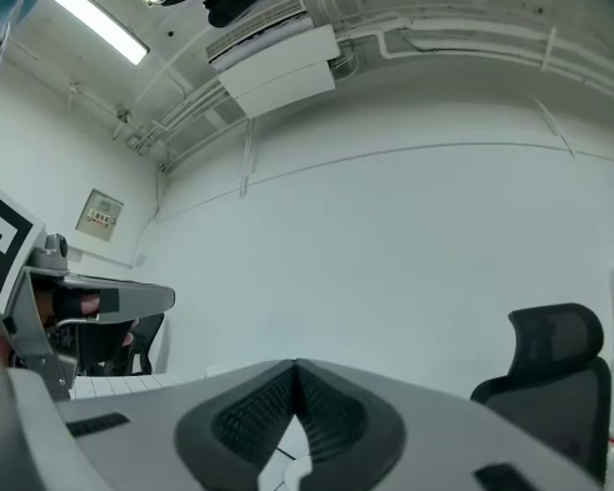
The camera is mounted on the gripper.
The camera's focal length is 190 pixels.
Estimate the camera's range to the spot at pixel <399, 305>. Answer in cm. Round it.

74 centimeters from the camera.

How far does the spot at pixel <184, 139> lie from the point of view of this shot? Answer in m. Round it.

I'd say 1.82 meters.

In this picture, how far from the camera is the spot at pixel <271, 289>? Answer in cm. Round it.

101 centimeters, roughly.

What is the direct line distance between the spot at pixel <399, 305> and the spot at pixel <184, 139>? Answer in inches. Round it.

Around 102 inches, point to point.

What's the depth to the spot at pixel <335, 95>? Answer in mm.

The camera is 1405 millimeters from the spot at pixel <335, 95>.

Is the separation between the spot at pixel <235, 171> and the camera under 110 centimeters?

No.

